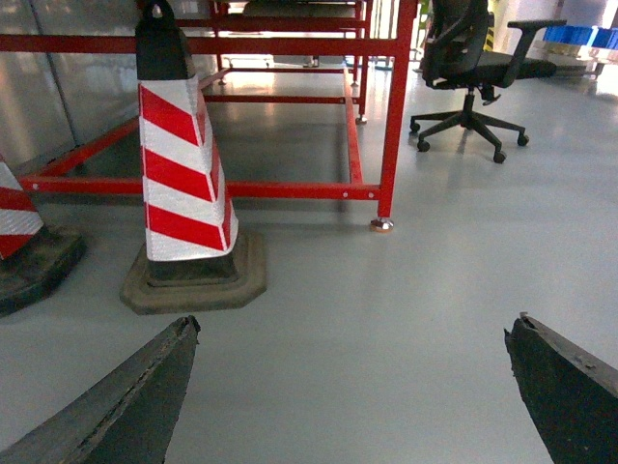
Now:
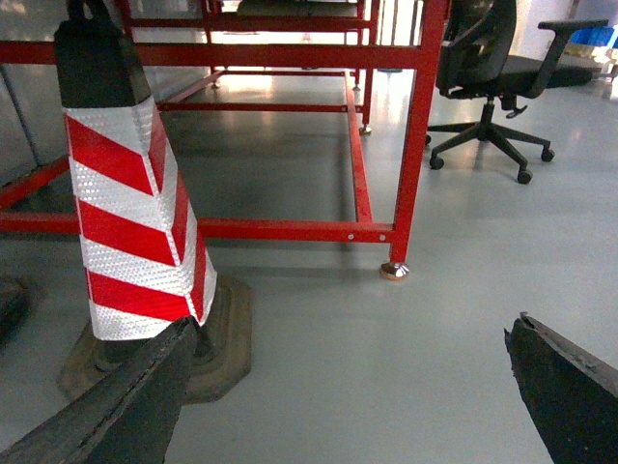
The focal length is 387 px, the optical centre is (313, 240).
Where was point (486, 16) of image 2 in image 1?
[463, 16]
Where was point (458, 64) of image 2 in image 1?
[440, 58]
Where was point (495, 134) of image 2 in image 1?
[476, 121]
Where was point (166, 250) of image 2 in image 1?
[205, 189]
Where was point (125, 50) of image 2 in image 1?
[182, 40]
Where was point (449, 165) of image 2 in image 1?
[435, 149]
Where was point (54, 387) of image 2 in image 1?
[116, 299]
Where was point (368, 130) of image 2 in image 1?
[364, 119]
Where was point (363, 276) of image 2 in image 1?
[356, 229]
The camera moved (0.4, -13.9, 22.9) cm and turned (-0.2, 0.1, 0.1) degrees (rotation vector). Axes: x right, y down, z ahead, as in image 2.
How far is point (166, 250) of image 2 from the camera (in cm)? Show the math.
Match in image 1: (205, 189)
Lens distortion: small
With the camera's turn undone = (205, 189) rotated by (0.2, -0.1, -0.1) degrees = (204, 188)
Shift in y = 188 - 250 = -62 px
Pixels from centre = 188 - 240 = -52 px
Depth = (focal length × move down - pixels from centre × move ahead) / shift = (387 × (-13.9) - (-52) × 22.9) / (-62) = (-5379.3 - (-1190.8)) / (-62) = -4188.5 / (-62) = 67.6 cm
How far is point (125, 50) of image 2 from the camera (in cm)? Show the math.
Match in image 1: (182, 40)
Lens distortion: small
With the camera's turn undone = (182, 40) rotated by (0.2, -0.1, -0.1) degrees = (181, 38)
Shift in x = 181 - 125 = 56 px
Pixels from centre = 181 - 313 = -132 px
Depth = (focal length × move right - pixels from centre × move ahead) / shift = (387 × 0.4 - (-132) × 22.9) / 56 = (154.8 - (-3022.8)) / 56 = 3177.6 / 56 = 56.7 cm
